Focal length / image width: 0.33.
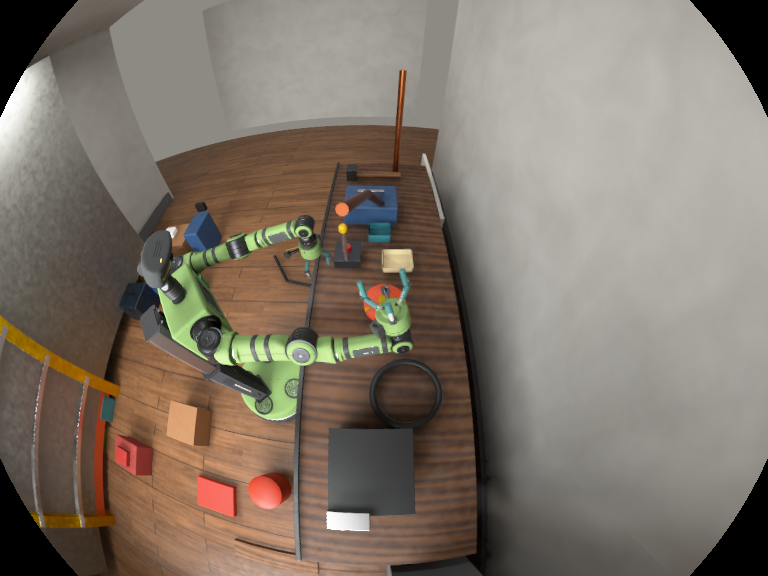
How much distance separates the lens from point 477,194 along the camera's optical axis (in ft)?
5.532

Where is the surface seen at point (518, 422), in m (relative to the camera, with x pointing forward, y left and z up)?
(1.058, -0.699, -0.699)

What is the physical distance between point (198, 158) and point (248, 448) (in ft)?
17.577

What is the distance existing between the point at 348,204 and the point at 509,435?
4.558 ft

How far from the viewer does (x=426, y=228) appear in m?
1.437

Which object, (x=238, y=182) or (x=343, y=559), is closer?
(x=343, y=559)

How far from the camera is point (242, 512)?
1130 millimetres

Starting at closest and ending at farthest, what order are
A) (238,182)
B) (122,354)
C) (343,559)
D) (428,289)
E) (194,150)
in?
1. (343,559)
2. (428,289)
3. (122,354)
4. (238,182)
5. (194,150)

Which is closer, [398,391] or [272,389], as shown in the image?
[398,391]

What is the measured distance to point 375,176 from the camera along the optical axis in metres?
1.676

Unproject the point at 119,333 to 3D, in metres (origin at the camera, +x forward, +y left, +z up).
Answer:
(1.756, 3.089, -0.531)

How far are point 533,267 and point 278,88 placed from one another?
5.679 m

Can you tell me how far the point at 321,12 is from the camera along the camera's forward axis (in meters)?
2.499

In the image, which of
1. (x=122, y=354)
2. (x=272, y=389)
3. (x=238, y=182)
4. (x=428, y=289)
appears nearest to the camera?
(x=428, y=289)

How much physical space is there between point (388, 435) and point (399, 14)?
5.713 metres

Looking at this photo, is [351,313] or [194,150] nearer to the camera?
[351,313]

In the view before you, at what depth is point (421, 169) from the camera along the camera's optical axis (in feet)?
5.921

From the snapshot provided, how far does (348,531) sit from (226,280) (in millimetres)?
2367

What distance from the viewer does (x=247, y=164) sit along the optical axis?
3.447 metres

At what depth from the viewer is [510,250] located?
4.164ft

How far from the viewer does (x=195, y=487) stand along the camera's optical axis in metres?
1.155

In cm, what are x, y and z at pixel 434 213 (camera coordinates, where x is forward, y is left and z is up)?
(151.6, -31.6, 46.6)

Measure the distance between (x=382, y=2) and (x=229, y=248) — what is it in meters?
5.198
